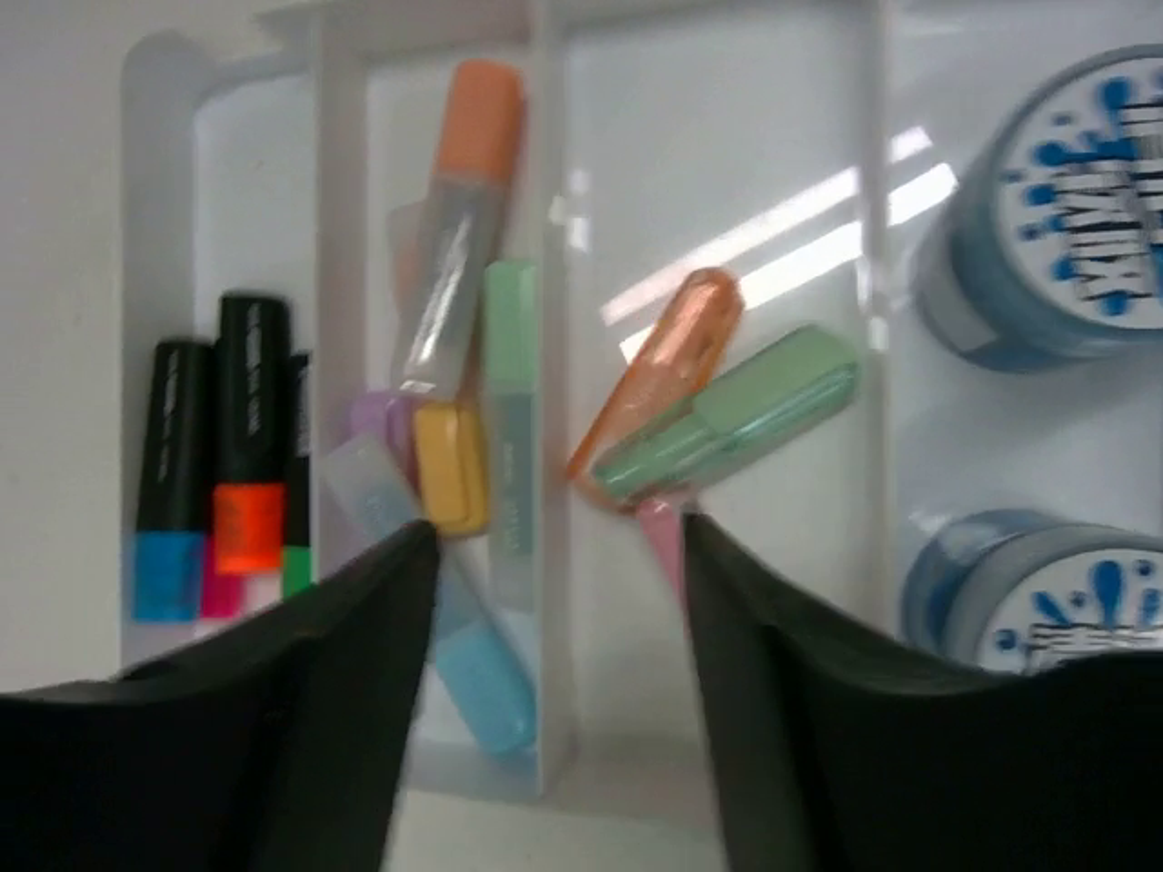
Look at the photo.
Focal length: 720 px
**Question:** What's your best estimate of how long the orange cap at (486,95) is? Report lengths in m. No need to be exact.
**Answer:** 0.04

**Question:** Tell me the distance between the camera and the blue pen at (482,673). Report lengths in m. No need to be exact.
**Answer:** 0.24

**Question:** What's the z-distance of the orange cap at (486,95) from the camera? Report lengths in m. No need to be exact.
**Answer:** 0.24

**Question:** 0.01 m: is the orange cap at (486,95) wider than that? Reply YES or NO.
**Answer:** YES

